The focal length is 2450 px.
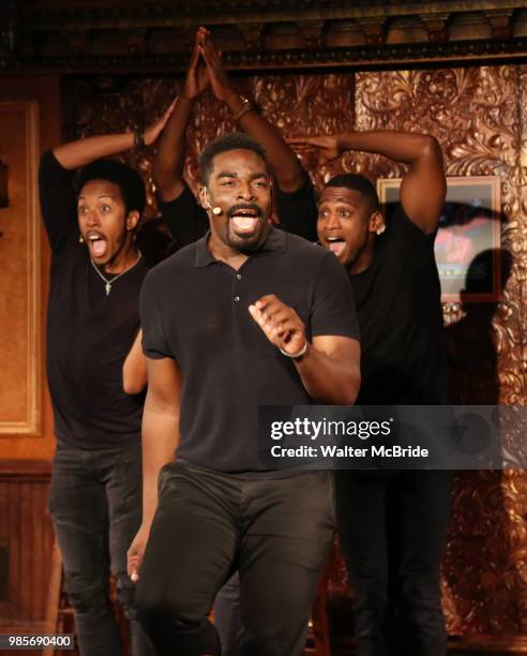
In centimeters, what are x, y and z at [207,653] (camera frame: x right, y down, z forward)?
(-10, 60, 452)

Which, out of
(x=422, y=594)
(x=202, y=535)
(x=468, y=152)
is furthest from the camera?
(x=468, y=152)

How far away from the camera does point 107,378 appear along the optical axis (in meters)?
6.28

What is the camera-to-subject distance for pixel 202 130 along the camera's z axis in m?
7.38

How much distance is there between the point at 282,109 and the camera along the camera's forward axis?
23.9 feet

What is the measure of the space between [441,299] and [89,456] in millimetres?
1448

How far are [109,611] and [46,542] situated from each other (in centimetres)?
110

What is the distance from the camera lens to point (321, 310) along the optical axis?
466 centimetres

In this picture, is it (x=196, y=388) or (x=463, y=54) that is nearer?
(x=196, y=388)

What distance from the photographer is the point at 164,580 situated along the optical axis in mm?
4445

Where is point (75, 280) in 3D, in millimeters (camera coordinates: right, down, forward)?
(-498, -126, 6484)

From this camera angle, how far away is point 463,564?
7.19m

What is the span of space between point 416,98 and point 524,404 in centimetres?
95

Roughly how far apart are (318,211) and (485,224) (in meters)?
0.87

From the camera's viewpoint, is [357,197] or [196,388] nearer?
[196,388]

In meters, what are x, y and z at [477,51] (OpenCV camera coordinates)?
(0.60, -0.78, 6.88)

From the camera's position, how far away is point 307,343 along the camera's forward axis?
4363mm

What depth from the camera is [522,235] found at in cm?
710

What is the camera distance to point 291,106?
729 cm

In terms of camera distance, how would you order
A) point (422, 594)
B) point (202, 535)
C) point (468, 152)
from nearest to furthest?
point (202, 535)
point (422, 594)
point (468, 152)

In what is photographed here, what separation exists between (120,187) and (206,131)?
0.84 metres

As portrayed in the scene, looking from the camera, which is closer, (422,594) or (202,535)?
(202,535)

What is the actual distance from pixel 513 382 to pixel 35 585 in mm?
1556
